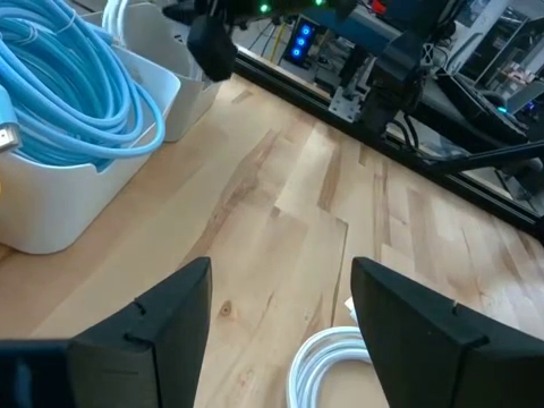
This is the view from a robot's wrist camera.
1. Looking at this photo, is the spot at pixel [334, 381] or the spot at pixel [112, 33] farther from where the picture was taken? Use a full sentence.
Depth comparison of the spot at pixel [334, 381] and the spot at pixel [112, 33]: the farther is the spot at pixel [112, 33].
2. What is the true 3D distance from the spot at pixel [30, 145] to the spot at pixel [238, 376] (metres)? Use a full sentence.
The direct distance between the spot at pixel [30, 145] and the spot at pixel [238, 376] works out to 0.189 m.
3. Measure the spot at pixel [478, 93] to the spot at pixel [112, 33], straight line. Answer in metres. Use a full sentence.
The spot at pixel [478, 93] and the spot at pixel [112, 33] are 1.028 m apart.
4. Give me the depth of the spot at pixel [238, 376]. Answer in metres. Use a full sentence.
In camera coordinates, the spot at pixel [238, 376] has a depth of 0.226 m.
5. From the camera's point of view, is the spot at pixel [478, 93] or the spot at pixel [320, 326] farther away? Use a full sentence.
Looking at the spot at pixel [320, 326] and the spot at pixel [478, 93], the one further back is the spot at pixel [478, 93].
6. How far away from the viewer does the spot at pixel [53, 161] sit (metres)? Use a full sentence.
The spot at pixel [53, 161] has a depth from the camera of 0.219 m.
